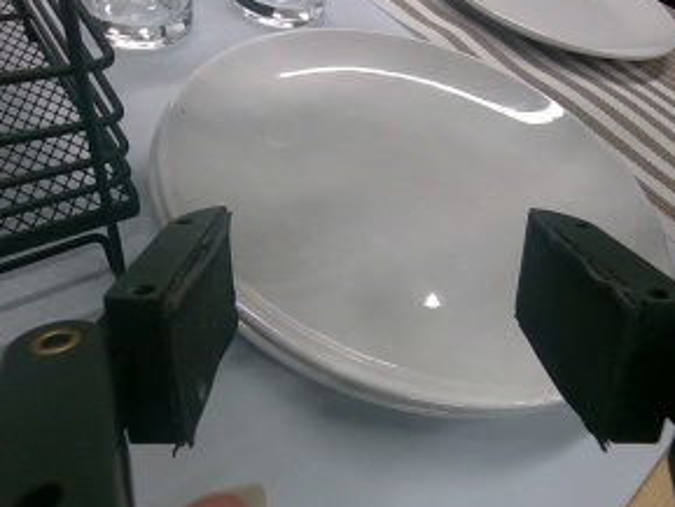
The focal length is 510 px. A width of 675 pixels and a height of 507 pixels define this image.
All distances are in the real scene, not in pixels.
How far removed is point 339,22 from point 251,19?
2.20 inches

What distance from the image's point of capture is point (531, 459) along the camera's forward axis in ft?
0.51

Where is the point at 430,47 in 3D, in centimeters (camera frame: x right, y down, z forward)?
(4.9, -10.8, 26.2)

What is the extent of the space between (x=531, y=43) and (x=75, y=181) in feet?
1.00

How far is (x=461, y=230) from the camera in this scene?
212mm

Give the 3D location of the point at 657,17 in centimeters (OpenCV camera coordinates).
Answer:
(25.3, -18.7, 39.2)

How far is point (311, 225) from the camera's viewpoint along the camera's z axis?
0.20 meters

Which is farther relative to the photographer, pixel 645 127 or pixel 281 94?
pixel 645 127

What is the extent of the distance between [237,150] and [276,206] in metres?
0.03

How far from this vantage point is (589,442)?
0.531 ft

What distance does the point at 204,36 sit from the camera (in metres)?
0.27

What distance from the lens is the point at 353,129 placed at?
238 mm

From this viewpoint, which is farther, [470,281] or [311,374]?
[470,281]

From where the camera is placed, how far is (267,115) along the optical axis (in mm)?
224

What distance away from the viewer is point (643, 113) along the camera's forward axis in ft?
1.03

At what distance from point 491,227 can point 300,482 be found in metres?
0.13

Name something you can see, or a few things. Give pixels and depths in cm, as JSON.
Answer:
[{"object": "white dinner plate", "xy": [388, 192], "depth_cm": 21.7}]

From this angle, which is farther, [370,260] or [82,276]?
[370,260]
